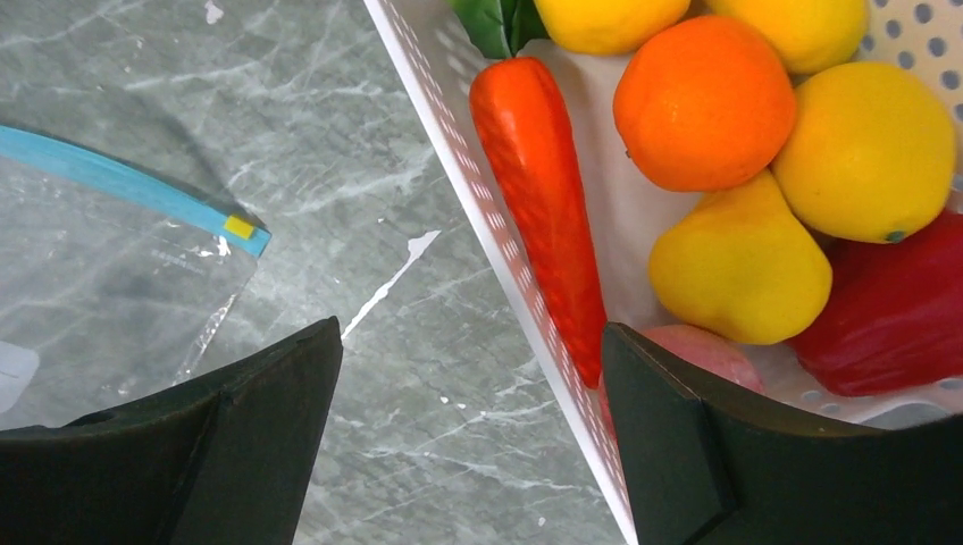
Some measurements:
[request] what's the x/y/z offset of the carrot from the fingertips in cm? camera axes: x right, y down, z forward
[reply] 1.9, -8.9, 7.4
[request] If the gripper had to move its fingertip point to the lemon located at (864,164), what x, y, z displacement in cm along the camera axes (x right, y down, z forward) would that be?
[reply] 15.7, -6.1, 4.7
